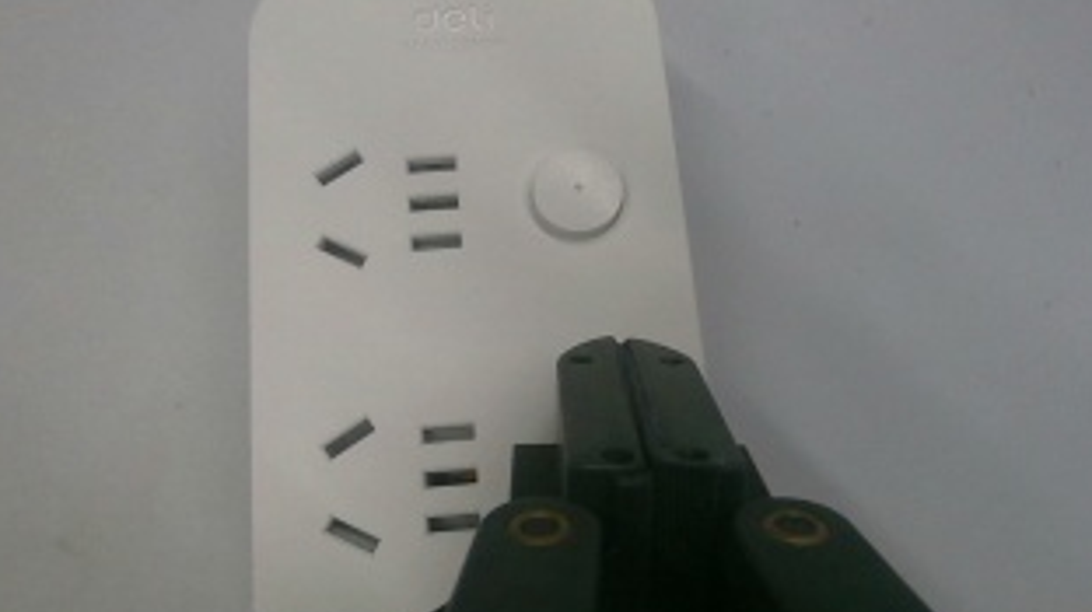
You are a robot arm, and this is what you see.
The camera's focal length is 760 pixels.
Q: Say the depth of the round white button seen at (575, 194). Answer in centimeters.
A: 12cm
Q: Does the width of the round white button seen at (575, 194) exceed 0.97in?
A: No
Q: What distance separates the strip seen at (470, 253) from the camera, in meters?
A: 0.12m
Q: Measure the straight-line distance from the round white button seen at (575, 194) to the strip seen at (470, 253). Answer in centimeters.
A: 2cm
